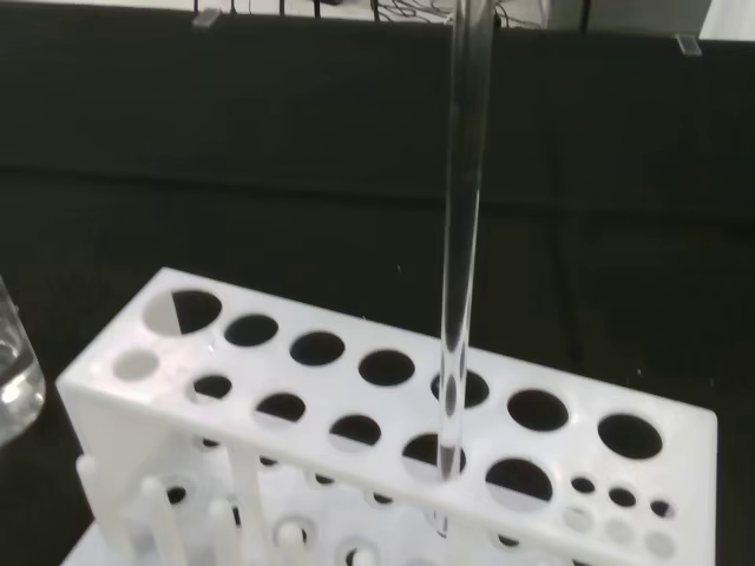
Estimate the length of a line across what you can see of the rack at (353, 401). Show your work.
Physical size ≈ 23.4 cm
Edge pixels: (70, 416), (715, 416)
Size in the image = 715 − 70 = 645 px
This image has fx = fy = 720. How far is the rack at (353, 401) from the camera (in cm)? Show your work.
Distance = focal length × physical size ÷ size in the image = 720 × 23.4 ÷ 645 = 26.1 cm
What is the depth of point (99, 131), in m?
0.576
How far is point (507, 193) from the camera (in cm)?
51.9
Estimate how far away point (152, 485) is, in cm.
24.8
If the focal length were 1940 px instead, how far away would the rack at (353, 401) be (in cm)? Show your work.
Distance = focal length × physical size ÷ size in the image = 1940 × 23.4 ÷ 645 = 70.4 cm
